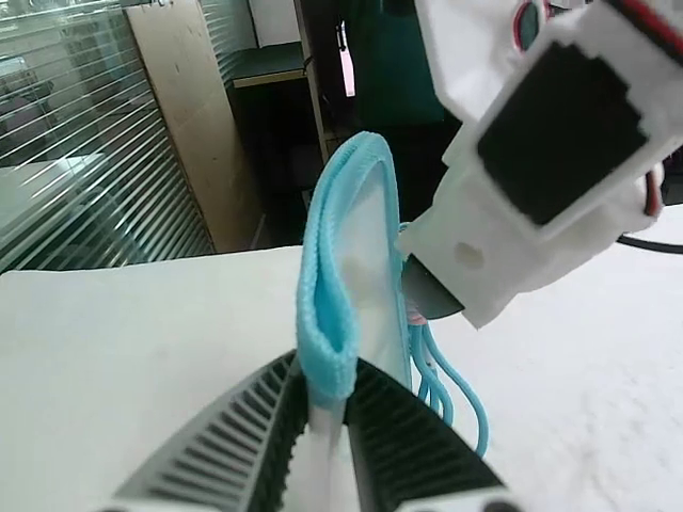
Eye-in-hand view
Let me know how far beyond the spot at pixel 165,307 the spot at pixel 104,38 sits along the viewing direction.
53.4 cm
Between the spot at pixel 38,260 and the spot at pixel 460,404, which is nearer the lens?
the spot at pixel 460,404
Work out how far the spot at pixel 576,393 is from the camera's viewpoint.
32.6 cm
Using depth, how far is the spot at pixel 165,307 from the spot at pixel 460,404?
30.2 cm
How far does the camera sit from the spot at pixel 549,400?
32.4 cm
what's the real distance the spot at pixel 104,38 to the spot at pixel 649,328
110.5 cm
